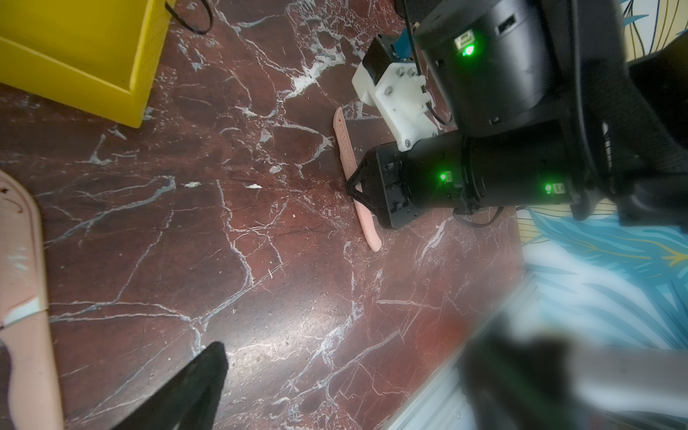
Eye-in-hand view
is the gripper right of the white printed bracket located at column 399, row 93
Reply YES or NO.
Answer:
NO
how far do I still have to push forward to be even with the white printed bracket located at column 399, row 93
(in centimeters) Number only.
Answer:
16.5
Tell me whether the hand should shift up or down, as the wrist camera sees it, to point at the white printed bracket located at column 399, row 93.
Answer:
up
